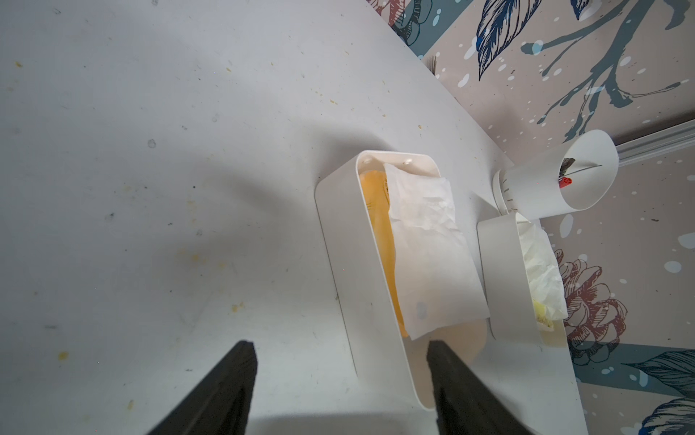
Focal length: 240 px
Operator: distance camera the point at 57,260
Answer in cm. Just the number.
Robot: 11.8
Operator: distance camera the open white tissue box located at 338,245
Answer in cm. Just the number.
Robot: 20.4
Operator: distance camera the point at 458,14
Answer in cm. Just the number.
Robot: 43.2
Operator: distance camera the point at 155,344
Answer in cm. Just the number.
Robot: 13.2
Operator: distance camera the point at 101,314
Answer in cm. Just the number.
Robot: 12.3
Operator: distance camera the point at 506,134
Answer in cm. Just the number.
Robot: 66.3
